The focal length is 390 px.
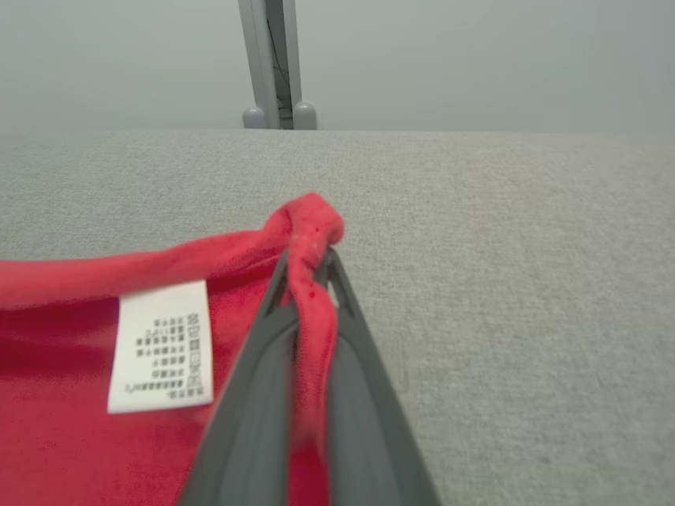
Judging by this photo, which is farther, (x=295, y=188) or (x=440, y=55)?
(x=440, y=55)

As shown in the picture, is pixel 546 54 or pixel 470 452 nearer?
pixel 470 452

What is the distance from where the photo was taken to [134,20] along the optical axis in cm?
54.2

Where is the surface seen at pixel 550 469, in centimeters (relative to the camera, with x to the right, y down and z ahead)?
(7.0, 7.1, 13.2)

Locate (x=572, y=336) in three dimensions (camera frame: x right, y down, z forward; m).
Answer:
(0.098, 0.035, 0.167)

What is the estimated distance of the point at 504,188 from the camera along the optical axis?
24.7cm

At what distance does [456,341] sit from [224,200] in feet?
0.510

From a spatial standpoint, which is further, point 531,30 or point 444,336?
point 531,30

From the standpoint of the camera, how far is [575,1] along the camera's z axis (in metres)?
0.503

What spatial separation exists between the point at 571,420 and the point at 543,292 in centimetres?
5.9

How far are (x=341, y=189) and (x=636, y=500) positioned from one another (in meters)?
0.193

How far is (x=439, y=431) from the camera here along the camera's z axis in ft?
0.457

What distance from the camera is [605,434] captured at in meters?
0.140

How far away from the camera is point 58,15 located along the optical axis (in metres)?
0.537

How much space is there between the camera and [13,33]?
0.558 m

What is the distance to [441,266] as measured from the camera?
195 millimetres

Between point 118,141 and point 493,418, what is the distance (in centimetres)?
33.9
